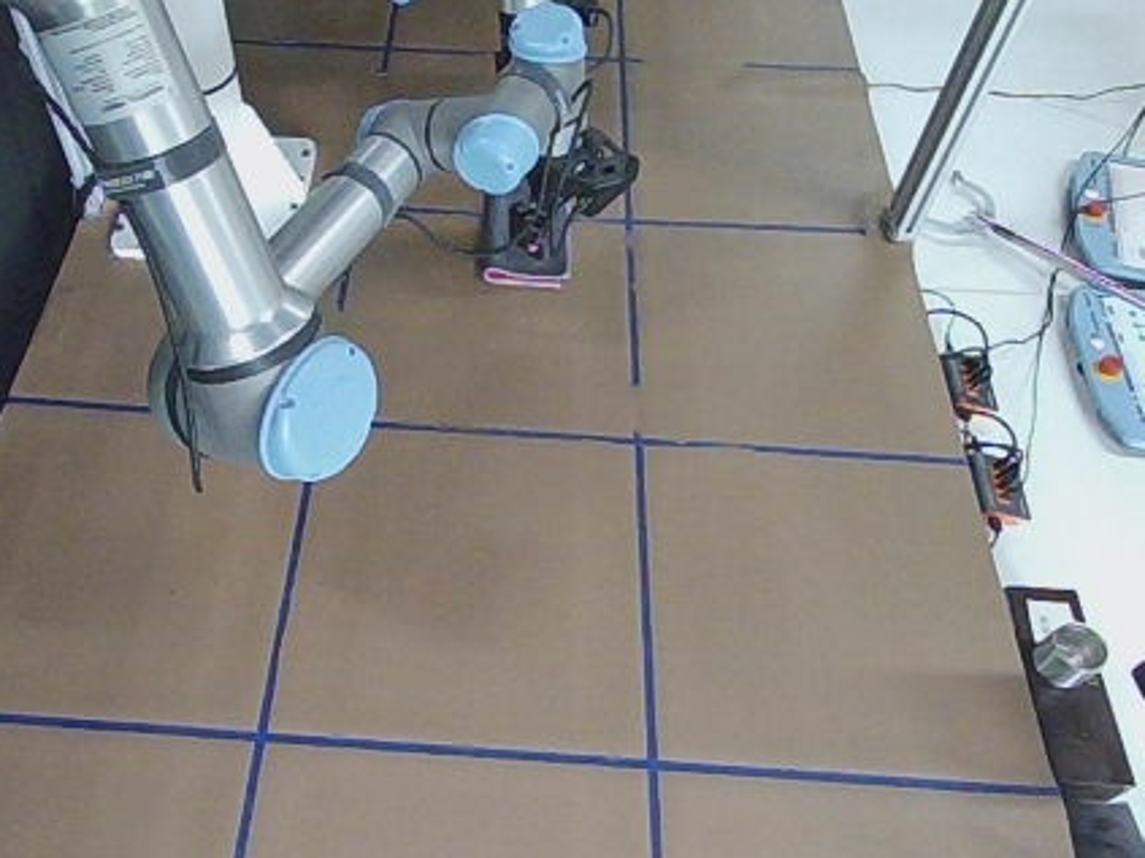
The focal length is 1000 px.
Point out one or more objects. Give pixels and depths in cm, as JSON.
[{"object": "small metal cup", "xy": [1067, 656], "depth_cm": 108.0}, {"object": "grabber reach tool", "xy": [975, 207], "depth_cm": 162.6}, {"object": "black plate under cup", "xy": [1081, 729], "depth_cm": 106.4}]
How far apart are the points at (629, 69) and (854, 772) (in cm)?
118.8
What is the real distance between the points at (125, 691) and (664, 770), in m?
0.562
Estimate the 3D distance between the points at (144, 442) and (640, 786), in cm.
70.5
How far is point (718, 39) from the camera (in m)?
1.725
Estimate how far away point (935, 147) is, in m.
1.301
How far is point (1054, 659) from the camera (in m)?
1.079
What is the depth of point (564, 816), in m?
0.977
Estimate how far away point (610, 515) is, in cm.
117.6
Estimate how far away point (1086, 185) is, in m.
1.620
